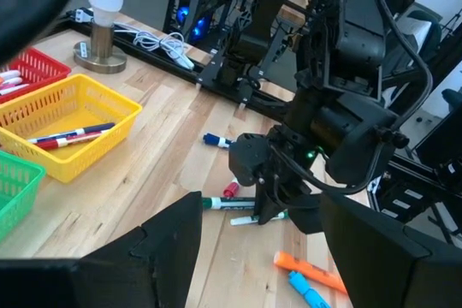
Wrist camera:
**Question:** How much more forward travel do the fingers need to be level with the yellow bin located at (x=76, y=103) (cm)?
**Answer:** 33.0 centimetres or so.

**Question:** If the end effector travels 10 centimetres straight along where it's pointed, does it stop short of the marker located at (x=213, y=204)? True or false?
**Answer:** True

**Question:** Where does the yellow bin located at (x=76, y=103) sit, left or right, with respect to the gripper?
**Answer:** Left, I think.

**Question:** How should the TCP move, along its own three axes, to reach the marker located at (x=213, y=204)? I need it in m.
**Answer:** Move 0.046 metres to the left, 0.139 metres down and 0.246 metres forward.

